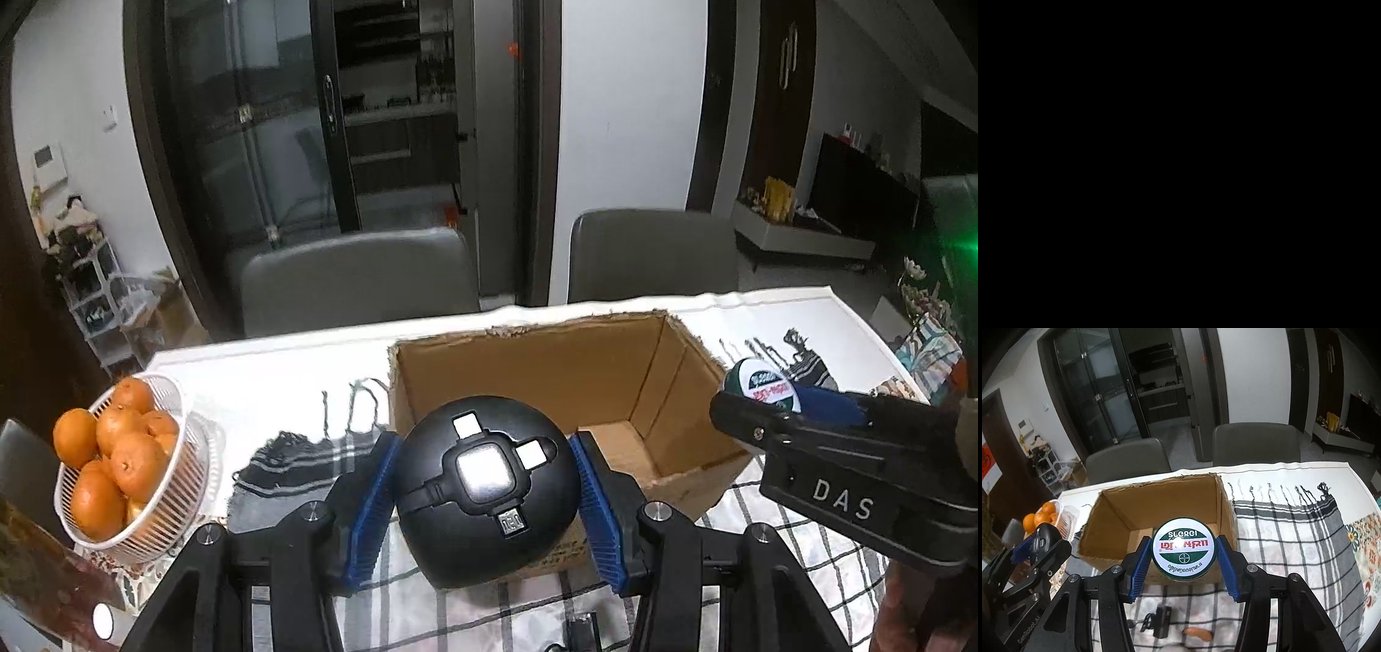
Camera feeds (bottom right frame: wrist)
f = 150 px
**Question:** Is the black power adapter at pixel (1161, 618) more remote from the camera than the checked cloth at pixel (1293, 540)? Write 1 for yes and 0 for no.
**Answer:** 0

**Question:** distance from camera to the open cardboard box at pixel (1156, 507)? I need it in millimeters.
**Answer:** Approx. 309 mm

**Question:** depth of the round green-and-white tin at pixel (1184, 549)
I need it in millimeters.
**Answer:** Approx. 103 mm

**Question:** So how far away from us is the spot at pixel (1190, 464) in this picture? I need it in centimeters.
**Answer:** Approx. 179 cm

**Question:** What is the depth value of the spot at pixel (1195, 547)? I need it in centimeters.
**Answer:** Approx. 10 cm

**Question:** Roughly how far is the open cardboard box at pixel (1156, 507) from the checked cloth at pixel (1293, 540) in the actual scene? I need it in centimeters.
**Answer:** Approx. 32 cm

